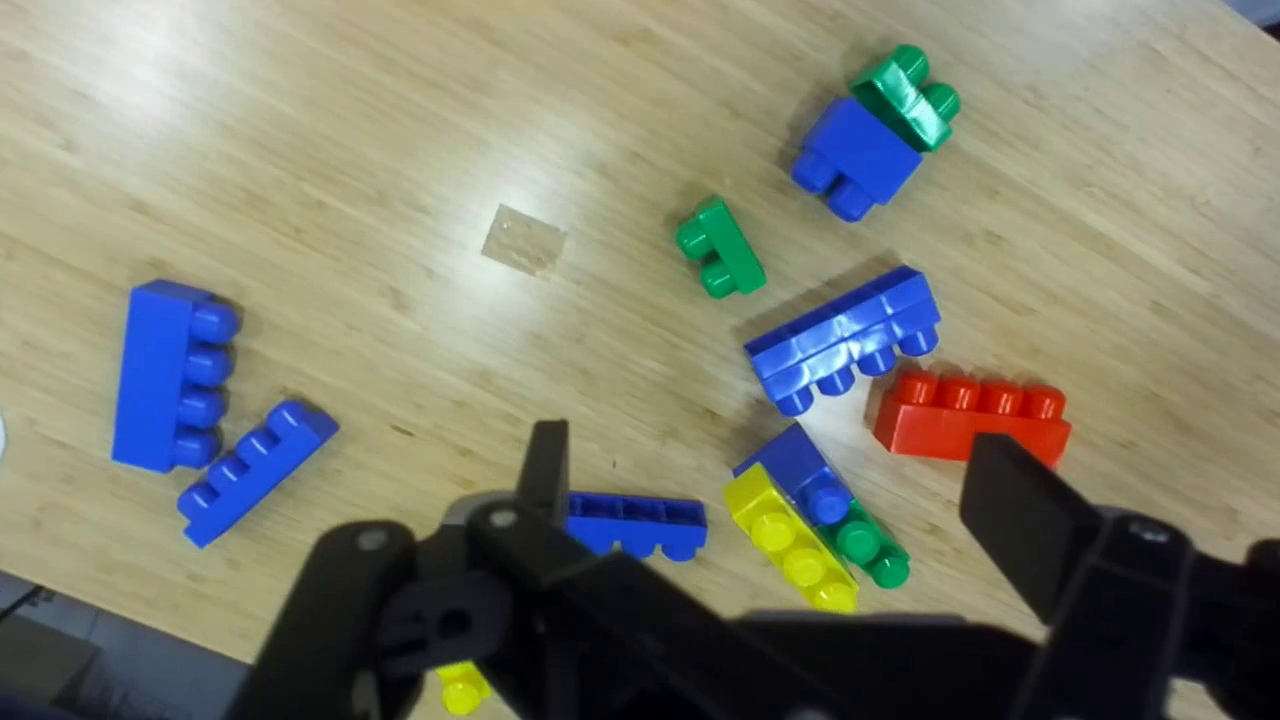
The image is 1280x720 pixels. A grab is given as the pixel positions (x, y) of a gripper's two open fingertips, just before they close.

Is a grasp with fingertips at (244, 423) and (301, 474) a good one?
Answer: Yes

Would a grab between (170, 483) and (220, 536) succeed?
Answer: No

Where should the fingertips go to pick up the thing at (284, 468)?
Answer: [[230, 438], [286, 488]]

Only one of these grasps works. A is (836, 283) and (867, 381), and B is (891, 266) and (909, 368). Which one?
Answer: A

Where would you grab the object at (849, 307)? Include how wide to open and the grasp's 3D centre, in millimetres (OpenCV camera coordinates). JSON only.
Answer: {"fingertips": [[819, 294], [859, 384]], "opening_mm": 75, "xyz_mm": [142, -17, 522]}

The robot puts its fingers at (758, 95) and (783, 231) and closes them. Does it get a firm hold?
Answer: No

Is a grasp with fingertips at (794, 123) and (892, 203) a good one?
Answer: Yes

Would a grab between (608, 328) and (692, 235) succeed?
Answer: No

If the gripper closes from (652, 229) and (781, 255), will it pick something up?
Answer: Yes

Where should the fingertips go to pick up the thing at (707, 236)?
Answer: [[678, 272], [751, 226]]

